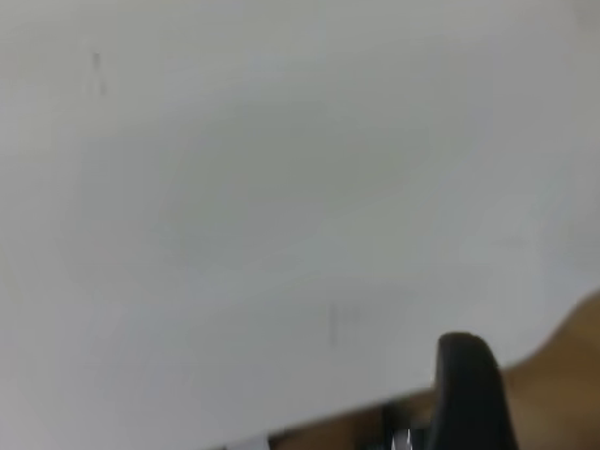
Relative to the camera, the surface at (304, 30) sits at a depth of 45.8 centimetres.
